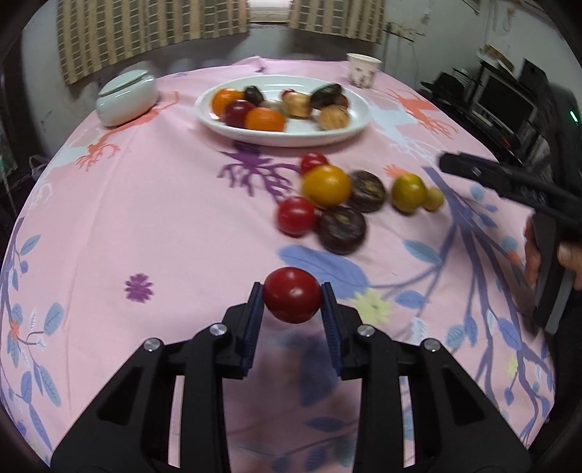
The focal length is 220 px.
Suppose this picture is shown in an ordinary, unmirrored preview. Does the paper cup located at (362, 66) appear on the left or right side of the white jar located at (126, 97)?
right

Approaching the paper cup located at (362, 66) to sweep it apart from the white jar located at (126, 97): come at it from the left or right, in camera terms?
left

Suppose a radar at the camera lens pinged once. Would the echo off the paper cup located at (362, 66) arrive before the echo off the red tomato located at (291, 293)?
no

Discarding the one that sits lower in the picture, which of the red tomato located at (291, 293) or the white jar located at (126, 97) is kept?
the white jar

